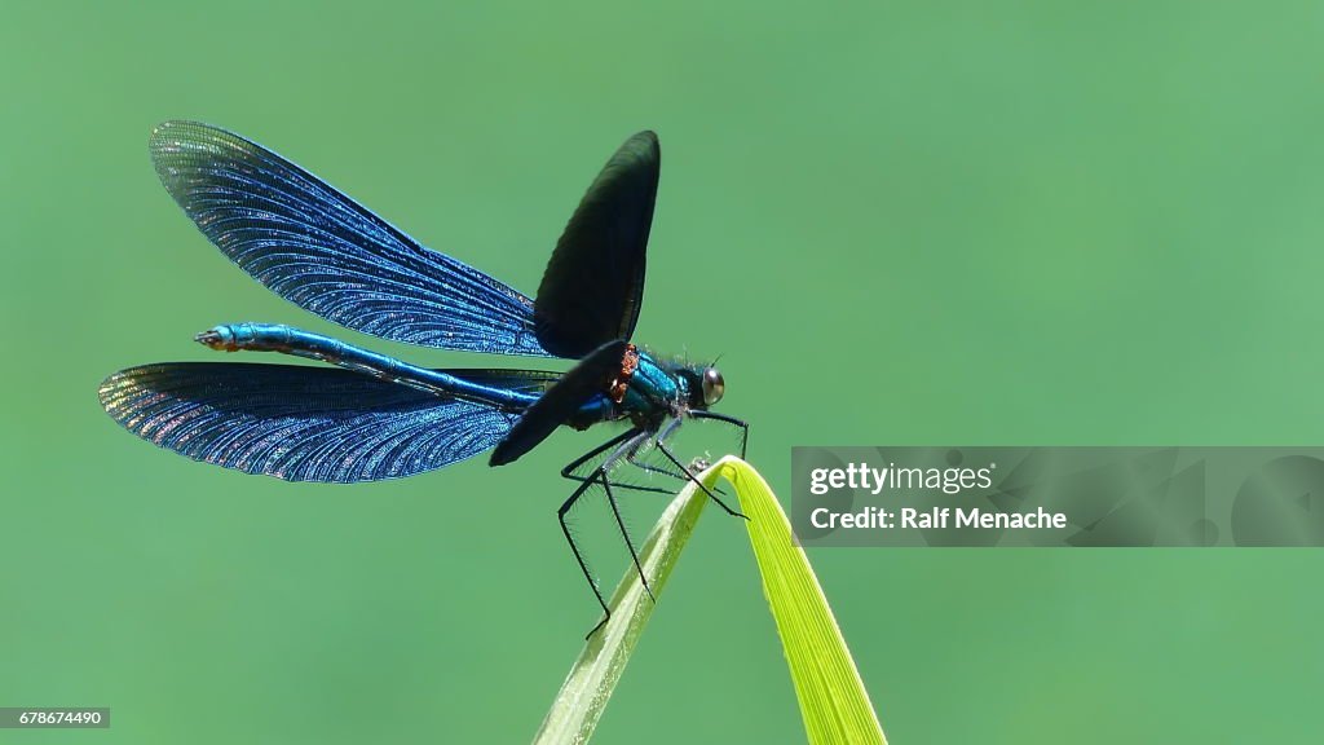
Operator: What is the Euclidean distance between pixel <1054, 499> and the green grass blade at <621, 627>?
Robot: 9.2 cm.
Operator: Depth to the green grass blade at <621, 627>, please.
Robot: 15.8 cm.
Operator: which is deeper pixel <1054, 499> or pixel <460, 442>
Robot: Pixel <1054, 499>.
Operator: Estimate the camera's range to pixel <349, 441>.
Robot: 19.5 cm.
Operator: Let me check the distance from pixel <460, 442> to pixel <700, 409>.
Robot: 2.5 cm.
Operator: If I'm looking through this camera, how far away is pixel <700, 409>?
Robot: 19.7 cm.
